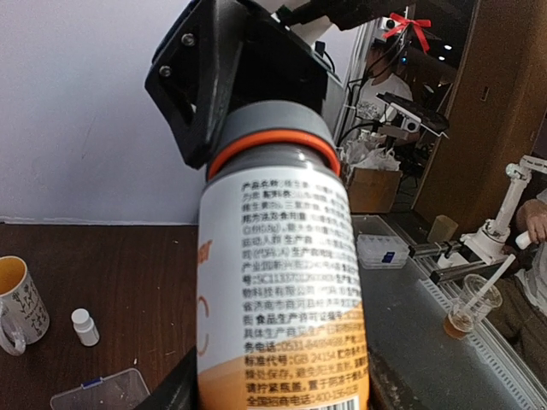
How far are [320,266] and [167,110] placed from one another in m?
0.098

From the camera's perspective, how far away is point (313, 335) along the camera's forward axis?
0.061 metres

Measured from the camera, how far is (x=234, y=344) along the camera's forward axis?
61 millimetres

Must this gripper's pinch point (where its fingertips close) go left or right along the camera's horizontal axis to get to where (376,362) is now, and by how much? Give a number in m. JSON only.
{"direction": "right", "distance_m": 0.027}

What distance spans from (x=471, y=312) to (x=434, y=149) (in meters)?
2.754

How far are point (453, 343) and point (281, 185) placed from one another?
2.032 feet

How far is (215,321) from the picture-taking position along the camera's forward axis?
0.217 ft

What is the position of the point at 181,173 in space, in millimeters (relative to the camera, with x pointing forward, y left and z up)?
(678, 246, 98)

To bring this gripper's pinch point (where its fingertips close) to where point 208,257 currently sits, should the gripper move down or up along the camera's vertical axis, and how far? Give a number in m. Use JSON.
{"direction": "up", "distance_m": 0.041}

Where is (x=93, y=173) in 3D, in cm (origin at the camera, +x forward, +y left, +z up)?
(59.7, 45.8, 9.7)

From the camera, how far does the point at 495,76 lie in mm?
1903

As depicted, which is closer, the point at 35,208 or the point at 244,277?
the point at 244,277

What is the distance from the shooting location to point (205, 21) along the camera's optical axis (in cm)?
9.9

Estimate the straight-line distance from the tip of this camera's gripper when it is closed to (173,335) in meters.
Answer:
0.393

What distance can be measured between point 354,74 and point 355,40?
0.301 feet

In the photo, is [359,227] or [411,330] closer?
[411,330]

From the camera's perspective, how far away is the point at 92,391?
0.818 ft

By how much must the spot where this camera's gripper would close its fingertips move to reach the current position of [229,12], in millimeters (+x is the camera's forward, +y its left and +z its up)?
(8, 23, 139)

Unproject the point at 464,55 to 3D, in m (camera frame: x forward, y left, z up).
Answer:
(2.208, -1.856, 1.598)

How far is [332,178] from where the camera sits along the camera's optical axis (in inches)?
3.29

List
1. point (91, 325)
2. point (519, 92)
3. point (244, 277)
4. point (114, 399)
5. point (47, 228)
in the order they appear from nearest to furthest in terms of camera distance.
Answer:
point (244, 277) → point (114, 399) → point (91, 325) → point (47, 228) → point (519, 92)

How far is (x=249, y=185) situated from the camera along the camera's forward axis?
77mm

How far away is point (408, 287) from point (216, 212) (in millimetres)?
668

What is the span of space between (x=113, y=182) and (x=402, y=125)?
794mm

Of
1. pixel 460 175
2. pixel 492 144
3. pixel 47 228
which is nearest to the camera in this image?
pixel 47 228

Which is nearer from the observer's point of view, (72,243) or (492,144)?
(72,243)

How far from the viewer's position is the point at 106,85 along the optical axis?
1.672ft
